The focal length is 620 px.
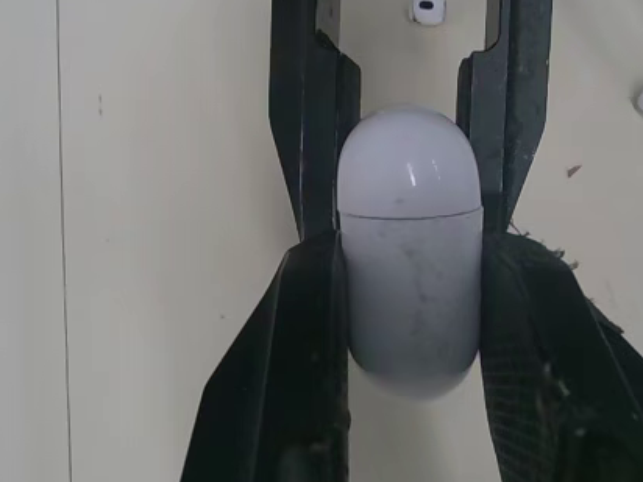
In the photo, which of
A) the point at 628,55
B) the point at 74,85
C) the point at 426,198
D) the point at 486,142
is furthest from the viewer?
the point at 74,85

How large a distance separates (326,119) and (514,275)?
0.168ft

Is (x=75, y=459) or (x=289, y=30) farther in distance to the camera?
(x=75, y=459)

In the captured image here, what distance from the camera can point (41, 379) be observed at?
0.265 meters

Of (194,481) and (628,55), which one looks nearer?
(194,481)

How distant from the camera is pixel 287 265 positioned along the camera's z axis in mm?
83

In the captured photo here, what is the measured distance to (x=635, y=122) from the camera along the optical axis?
221mm

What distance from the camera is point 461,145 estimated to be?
0.087m

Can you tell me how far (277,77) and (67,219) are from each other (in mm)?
203

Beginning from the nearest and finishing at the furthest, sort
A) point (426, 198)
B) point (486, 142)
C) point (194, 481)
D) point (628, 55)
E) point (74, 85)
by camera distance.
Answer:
1. point (194, 481)
2. point (426, 198)
3. point (486, 142)
4. point (628, 55)
5. point (74, 85)

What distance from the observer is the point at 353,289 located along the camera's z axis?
0.087m

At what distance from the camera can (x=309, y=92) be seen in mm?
113

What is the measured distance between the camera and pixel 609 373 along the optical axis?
6.4 centimetres

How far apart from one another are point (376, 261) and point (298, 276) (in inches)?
0.44

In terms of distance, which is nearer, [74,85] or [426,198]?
[426,198]

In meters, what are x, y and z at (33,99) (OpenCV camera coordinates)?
(-0.146, -0.073, 0.315)

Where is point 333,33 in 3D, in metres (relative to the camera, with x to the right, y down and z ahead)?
(0.002, -0.044, 0.126)

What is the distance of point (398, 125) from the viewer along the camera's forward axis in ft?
0.284

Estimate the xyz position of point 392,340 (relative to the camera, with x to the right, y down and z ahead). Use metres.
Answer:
(0.010, 0.014, 0.085)

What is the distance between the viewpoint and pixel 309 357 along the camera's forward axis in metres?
0.069
